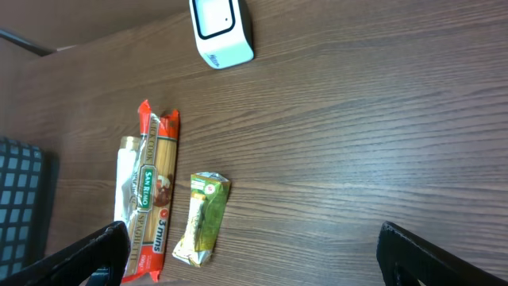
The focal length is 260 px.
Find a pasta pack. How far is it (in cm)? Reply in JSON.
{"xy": [147, 153], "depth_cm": 44.7}
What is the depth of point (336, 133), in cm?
37.3
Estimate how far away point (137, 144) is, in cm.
48.3
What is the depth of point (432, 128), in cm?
32.5
